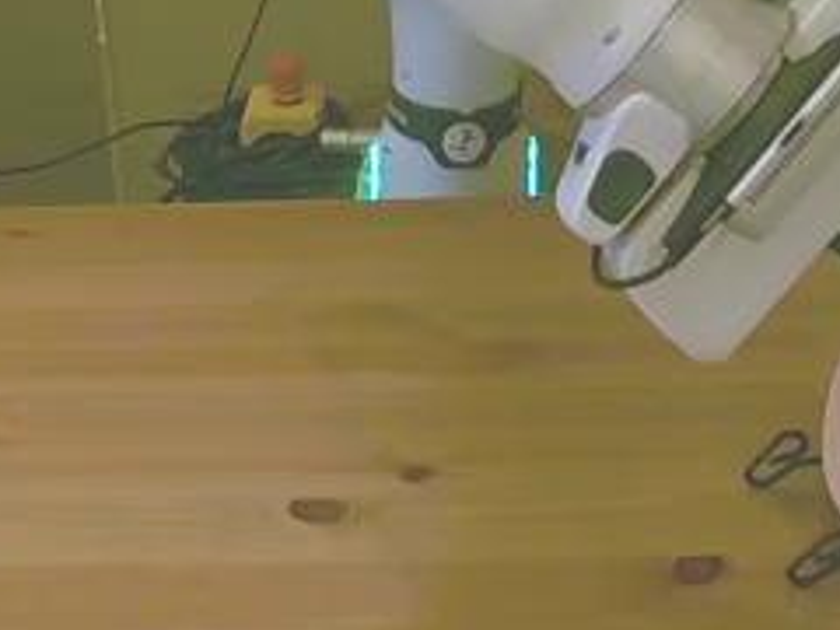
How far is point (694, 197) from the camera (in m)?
0.60
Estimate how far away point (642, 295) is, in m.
0.61
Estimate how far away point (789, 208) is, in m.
0.60
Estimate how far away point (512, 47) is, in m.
0.59
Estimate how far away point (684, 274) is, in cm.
61.4
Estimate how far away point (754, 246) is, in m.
0.61
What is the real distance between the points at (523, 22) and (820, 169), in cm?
14.6
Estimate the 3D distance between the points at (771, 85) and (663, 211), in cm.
6.8
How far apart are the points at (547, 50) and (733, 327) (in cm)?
15.1
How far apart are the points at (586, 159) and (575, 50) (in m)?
0.06
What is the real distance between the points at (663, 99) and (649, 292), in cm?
8.8
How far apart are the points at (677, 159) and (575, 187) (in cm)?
5.0
